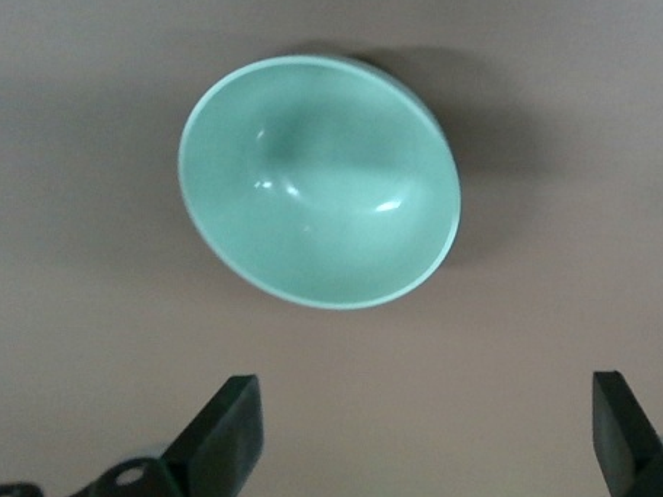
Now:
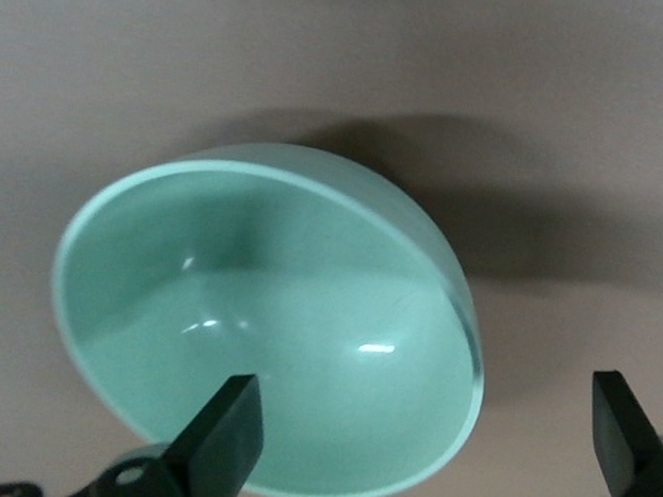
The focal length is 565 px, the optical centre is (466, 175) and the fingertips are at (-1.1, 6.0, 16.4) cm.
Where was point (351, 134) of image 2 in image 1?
[377, 57]
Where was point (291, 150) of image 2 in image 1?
[341, 56]
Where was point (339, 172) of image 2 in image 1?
[374, 70]
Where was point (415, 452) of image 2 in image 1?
[410, 268]
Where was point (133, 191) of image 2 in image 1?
[235, 82]
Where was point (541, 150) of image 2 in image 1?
[501, 75]
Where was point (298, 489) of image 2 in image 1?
[329, 299]
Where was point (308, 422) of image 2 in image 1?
[339, 257]
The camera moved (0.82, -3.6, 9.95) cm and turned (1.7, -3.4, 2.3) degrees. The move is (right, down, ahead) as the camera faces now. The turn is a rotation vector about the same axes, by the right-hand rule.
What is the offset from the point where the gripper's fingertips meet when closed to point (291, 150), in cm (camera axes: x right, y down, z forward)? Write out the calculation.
In image 1: (341, 56)
Lens distortion: small
Without the rotation = (341, 56) rotated by (-1.7, 3.4, -2.3) degrees = (372, 79)
Disparity in x = 372 - 291 = 81 px
Pixels from centre = 372 - 466 = -94 px
Depth = (focal length * move right - pixels from centre * move ahead) / disparity = (565 * 0.82 - (-94) * 9.95) / 81 = (463.3 - (-935.3)) / 81 = 1398.6 / 81 = 17.3 cm
Right of the camera = (x - centre x) * depth / focal length = (291 - 466) * 17.3 / 565 = -5.4 cm
Down from the camera = (y - centre y) * depth / focal length = (150 - 175) * 17.3 / 565 = -0.8 cm
From the fingertips = (right, down, depth) - fingertips = (-5.4, -0.8, 17.3) - (-1.1, 6.0, 16.4) = (-4.3, -6.8, 0.9) cm
Is that point where the fingertips would close? no
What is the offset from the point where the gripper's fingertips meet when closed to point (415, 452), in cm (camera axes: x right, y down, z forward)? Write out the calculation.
In image 1: (410, 268)
Lens distortion: small
Without the rotation = (410, 268) rotated by (-1.7, 3.4, -2.3) degrees = (448, 286)
Disparity in y = 286 - 452 = -166 px
Pixels from centre = 286 - 175 = 111 px
Depth = (focal length * move down - pixels from centre * move ahead) / disparity = (565 * (-3.6) - 111 * 9.95) / (-166) = (-2034 - 1104.45) / (-166) = -3138.45 / (-166) = 18.9 cm
Right of the camera = (x - centre x) * depth / focal length = (415 - 466) * 18.9 / 565 = -1.7 cm
Down from the camera = (y - centre y) * depth / focal length = (452 - 175) * 18.9 / 565 = 9.3 cm
From the fingertips = (right, down, depth) - fingertips = (-1.7, 9.3, 18.9) - (-1.1, 6.0, 16.4) = (-0.6, 3.3, 2.5) cm
Is that point where the fingertips would close? no
